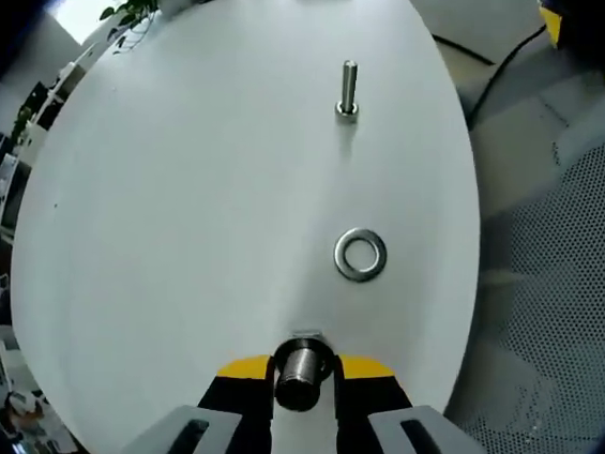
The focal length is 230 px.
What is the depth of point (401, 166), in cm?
16.2
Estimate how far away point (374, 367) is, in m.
0.087
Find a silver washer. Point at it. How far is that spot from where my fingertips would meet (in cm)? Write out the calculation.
Where the fingertips would meet: at (295, 343), depth ≈ 12.4 cm
Silver washer: at (356, 235), depth ≈ 15.9 cm
Ahead = object depth - fingertip depth = 15.9 - 12.4 = 3.5 cm
Right of the fingertips ≈ 4.3 cm
Down from the fingertips ≈ -6.6 cm
Total distance = √(ahead² + right² + down²) = √(3.5² + 4.3² + (-6.6)²) = 8.6 cm
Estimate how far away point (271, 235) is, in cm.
16.6
